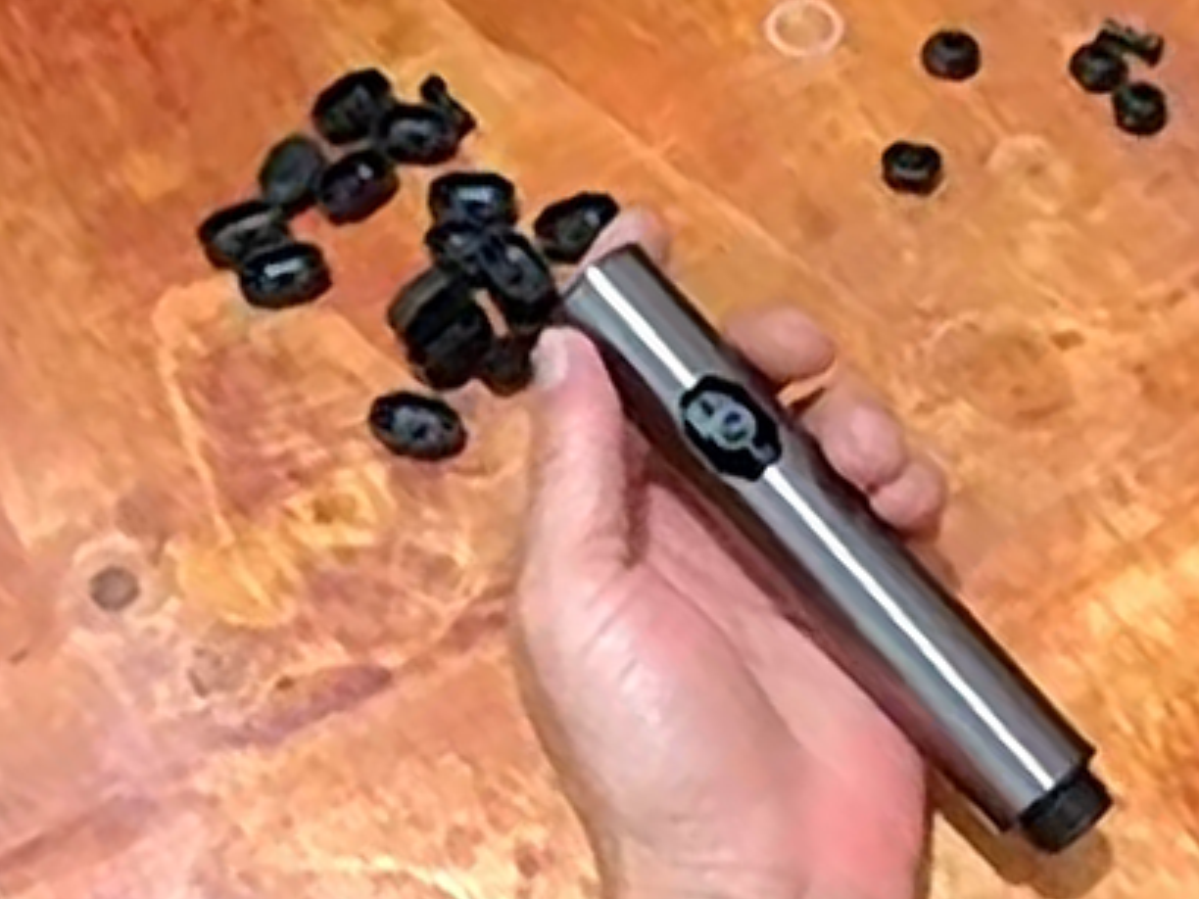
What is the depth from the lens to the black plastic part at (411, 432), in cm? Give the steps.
Edges: (368, 427), (466, 427)
True size parallel to the image plane ~ 2.4 cm
Apparent size = 466 - 368 = 98 px
Focal length ~ 1870 px
Depth = focal length * true size / apparent size = 1870 * 2.4 / 98 = 45.8 cm
